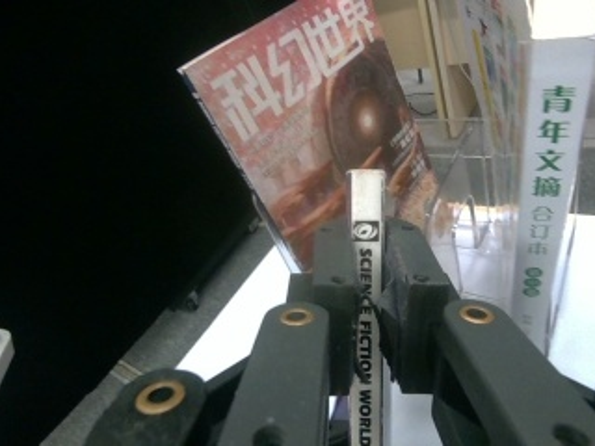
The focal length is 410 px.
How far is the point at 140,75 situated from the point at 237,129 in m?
1.06

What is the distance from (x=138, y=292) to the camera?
1.29 m

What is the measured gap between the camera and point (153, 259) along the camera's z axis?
1.31 meters

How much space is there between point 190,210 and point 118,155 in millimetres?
301

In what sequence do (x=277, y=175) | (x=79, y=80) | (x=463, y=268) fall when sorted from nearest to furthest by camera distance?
(x=277, y=175), (x=463, y=268), (x=79, y=80)

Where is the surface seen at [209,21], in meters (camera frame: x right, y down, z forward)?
(-0.274, -0.632, 1.286)

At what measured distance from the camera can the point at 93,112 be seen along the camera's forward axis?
1.09 m

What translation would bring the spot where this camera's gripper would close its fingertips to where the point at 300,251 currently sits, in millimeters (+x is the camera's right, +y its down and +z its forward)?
(-15, 14, 178)

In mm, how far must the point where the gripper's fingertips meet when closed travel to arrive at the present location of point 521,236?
82

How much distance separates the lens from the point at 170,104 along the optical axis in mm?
1248

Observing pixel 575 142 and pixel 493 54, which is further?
pixel 493 54

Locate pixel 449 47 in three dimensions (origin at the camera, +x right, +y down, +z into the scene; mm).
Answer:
(563, -653, 1460)

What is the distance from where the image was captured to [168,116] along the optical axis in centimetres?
125.2

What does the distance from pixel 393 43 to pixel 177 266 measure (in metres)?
1.17

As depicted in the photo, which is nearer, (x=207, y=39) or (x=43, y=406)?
(x=43, y=406)

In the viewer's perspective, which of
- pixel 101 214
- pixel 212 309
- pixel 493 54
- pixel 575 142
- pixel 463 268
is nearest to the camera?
pixel 575 142

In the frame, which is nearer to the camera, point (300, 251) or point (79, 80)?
point (300, 251)

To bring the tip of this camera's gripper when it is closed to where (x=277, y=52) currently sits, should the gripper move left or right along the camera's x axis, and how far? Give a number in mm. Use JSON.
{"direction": "left", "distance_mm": 29}

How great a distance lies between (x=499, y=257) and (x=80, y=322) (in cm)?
114.9

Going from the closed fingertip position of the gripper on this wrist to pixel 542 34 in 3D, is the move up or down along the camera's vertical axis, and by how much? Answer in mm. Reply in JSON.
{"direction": "up", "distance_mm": 59}

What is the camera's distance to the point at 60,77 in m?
1.02

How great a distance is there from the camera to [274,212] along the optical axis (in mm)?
273

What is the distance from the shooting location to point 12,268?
101.4 centimetres

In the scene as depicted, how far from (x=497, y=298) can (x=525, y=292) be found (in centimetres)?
18.4

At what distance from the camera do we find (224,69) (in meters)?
0.24

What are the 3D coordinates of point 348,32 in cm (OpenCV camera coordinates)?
(3.9, -14.4, 30.2)

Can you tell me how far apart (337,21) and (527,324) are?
23.8 centimetres
